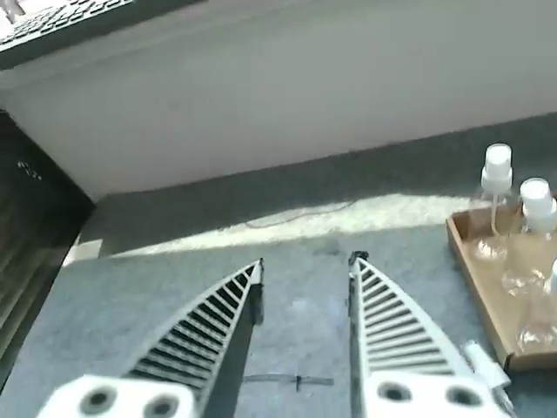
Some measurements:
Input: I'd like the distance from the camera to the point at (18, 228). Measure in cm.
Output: 56.5 cm.
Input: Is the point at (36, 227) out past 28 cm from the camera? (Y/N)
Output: Y.
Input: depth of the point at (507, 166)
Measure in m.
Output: 0.307 m.
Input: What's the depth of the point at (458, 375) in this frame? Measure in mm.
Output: 79 mm.
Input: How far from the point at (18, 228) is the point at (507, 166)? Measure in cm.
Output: 61.1 cm.
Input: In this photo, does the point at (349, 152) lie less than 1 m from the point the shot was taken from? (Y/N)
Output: Y.
